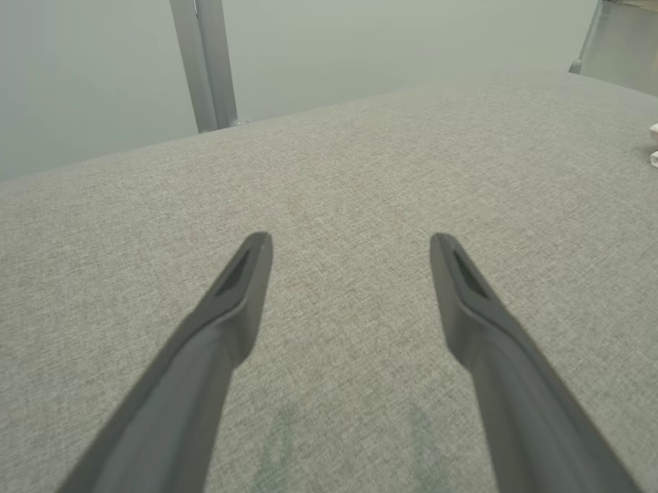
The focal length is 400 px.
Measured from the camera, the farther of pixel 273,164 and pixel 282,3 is pixel 282,3.
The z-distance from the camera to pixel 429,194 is 25.0 centimetres.
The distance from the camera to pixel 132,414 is 6.4 centimetres.
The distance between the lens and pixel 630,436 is 14.3 centimetres.
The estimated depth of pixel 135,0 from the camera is 49.5 centimetres.
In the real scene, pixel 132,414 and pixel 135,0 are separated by 59.8 centimetres, point to point.
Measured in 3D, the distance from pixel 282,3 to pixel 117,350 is 62.0 centimetres.
